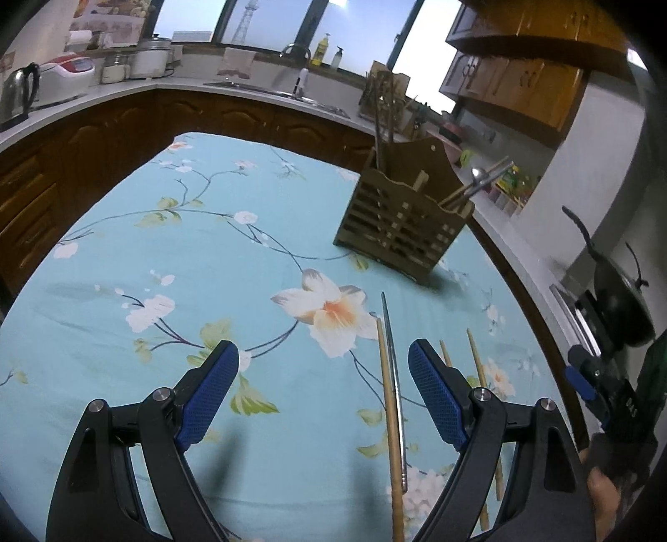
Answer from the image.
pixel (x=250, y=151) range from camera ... 50 centimeters
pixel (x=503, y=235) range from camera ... 59 centimeters
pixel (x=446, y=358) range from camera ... 26 centimeters
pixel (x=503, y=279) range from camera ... 53 centimeters
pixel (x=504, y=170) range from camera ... 26 centimeters
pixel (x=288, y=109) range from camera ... 106 centimeters
